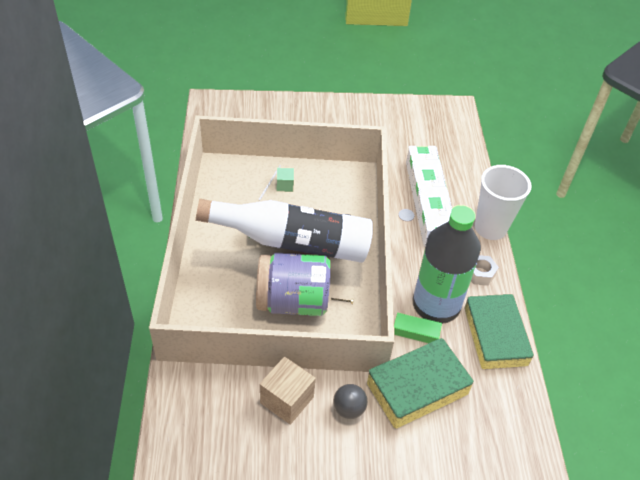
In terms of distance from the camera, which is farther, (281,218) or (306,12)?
(306,12)

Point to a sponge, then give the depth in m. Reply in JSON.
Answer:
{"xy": [419, 382], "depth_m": 0.918}

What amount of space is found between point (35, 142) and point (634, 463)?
1469mm

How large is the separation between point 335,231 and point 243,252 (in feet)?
0.566

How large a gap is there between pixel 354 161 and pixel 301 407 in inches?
18.12

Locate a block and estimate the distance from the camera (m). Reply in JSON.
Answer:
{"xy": [416, 328], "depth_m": 0.988}

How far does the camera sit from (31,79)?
109.5cm

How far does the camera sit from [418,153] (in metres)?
1.184

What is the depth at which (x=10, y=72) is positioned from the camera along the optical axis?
101.0 centimetres

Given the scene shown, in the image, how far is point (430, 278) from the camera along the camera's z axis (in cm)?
95.8

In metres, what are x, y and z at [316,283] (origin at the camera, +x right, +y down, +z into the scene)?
(-0.005, 0.056, 0.955)

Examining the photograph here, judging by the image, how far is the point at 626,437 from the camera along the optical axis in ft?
5.773

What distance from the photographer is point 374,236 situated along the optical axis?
111.1 centimetres

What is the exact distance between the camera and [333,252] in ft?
3.222

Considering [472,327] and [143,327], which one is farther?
[143,327]

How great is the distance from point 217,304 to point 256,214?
14.6 centimetres

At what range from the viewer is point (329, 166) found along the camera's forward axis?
1.205 m

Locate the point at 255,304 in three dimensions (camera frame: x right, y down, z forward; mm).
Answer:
(-89, 89, 1019)

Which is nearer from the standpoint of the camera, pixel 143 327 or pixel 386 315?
pixel 386 315
